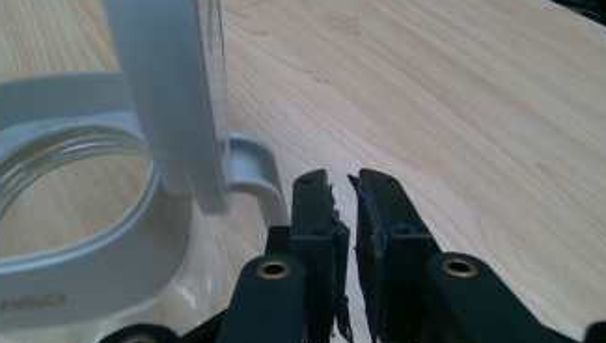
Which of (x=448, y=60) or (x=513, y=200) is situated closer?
(x=513, y=200)

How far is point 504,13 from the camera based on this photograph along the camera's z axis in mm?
355

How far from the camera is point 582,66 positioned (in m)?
0.308

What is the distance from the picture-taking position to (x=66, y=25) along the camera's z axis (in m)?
0.346

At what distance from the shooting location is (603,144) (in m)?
0.256

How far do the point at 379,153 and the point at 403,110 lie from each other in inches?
1.77

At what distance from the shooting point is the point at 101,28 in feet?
1.125

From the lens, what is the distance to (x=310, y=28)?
13.47 inches

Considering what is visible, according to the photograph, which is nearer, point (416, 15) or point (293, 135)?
point (293, 135)

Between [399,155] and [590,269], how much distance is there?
11.6cm

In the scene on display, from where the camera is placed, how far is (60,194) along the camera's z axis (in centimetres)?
23.9

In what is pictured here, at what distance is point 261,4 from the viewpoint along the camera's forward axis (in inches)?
14.49

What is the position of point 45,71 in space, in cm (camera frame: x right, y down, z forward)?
(-19.6, -7.6, 30.9)

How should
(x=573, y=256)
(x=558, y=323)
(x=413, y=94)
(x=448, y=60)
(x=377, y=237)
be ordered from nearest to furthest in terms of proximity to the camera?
(x=377, y=237), (x=558, y=323), (x=573, y=256), (x=413, y=94), (x=448, y=60)

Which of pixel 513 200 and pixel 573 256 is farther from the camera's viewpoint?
pixel 513 200

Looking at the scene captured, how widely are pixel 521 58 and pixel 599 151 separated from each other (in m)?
0.100

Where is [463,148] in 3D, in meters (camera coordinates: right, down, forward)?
(0.102, -0.015, 0.256)

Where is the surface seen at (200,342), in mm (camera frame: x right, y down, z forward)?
(-16, 27, 64)

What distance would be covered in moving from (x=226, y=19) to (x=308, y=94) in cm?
12.1

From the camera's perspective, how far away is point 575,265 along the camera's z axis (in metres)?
0.204

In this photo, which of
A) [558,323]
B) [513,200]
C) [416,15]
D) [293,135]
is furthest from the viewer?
[416,15]

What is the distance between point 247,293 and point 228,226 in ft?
0.533

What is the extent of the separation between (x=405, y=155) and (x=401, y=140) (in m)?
0.013
